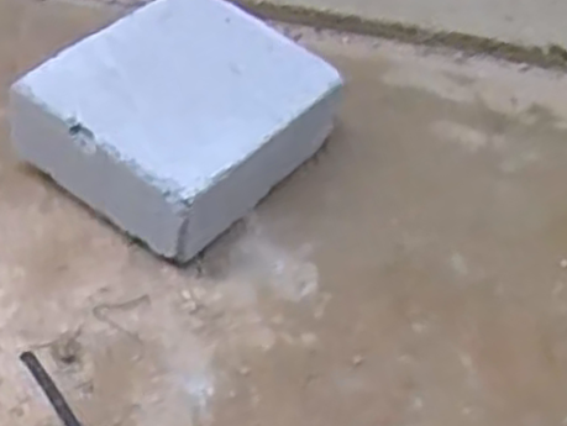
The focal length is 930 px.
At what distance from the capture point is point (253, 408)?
0.619 m

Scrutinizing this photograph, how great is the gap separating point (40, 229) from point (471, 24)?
46.2 centimetres

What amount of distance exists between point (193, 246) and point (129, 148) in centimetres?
8.2

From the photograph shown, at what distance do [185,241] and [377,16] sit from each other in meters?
0.368

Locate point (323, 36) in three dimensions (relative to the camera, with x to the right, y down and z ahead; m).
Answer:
(0.037, -0.167, 0.892)

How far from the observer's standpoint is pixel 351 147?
785 mm

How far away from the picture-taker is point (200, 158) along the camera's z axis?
2.104ft

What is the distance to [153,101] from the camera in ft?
2.226

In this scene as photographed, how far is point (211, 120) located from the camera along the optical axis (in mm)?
669

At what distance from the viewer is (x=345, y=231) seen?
724 millimetres

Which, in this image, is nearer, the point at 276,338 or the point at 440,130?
the point at 276,338

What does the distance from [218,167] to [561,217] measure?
0.296 m

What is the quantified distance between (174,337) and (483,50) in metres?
0.439

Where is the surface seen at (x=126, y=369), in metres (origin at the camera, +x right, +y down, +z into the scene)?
(-0.106, 0.106, 0.619)

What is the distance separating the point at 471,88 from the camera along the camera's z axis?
852 mm

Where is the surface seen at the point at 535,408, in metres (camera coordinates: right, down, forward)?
(0.171, 0.133, 0.633)

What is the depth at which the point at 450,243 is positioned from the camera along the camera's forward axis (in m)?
0.726

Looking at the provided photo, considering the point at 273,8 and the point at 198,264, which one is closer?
the point at 198,264

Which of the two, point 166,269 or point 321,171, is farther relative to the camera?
point 321,171

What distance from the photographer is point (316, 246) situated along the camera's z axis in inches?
28.00

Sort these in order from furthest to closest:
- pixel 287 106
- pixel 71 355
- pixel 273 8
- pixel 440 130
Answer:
pixel 273 8
pixel 440 130
pixel 287 106
pixel 71 355

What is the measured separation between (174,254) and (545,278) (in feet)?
0.918

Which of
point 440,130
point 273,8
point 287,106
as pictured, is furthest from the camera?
point 273,8
